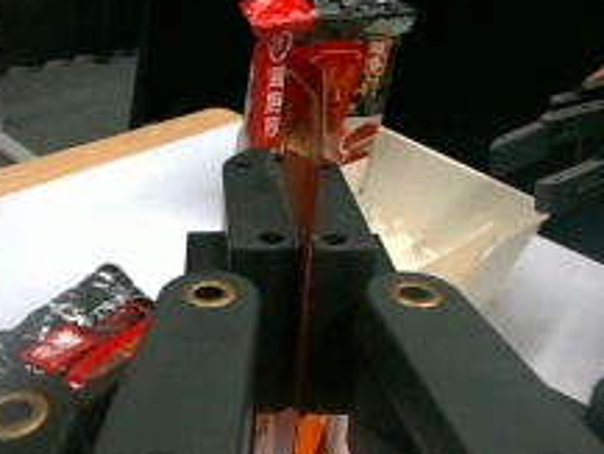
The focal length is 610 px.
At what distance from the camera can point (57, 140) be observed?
79.04 inches

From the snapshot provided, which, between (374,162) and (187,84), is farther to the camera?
(187,84)

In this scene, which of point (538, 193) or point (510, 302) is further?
point (510, 302)

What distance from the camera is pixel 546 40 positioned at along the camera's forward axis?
1.169m

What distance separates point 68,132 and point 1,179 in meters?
1.654

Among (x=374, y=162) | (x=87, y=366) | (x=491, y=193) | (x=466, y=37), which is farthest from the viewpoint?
(x=466, y=37)

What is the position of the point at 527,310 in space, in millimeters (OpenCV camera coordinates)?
(190, 71, 538)

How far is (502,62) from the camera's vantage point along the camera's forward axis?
122.5cm

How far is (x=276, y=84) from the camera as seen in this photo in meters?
0.482

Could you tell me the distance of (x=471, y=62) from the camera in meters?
1.262

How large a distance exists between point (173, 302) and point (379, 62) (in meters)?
0.485

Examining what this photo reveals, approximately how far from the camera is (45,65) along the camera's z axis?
8.302 feet

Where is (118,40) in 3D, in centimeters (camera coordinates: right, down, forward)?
(-87.1, -88.3, 277.5)

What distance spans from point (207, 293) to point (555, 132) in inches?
15.19

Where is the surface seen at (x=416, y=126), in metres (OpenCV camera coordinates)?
(0.246, -0.221, 1.367)

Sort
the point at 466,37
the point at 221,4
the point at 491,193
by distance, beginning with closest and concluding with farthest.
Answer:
the point at 491,193, the point at 466,37, the point at 221,4

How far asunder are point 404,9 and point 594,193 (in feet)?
0.722

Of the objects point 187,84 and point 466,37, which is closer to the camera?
point 466,37

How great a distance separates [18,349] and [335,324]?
1.056ft

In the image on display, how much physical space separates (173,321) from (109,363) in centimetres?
30.5

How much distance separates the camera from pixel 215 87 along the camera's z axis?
5.435 ft

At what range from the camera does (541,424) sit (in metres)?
0.057

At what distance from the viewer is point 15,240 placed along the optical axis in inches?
18.14
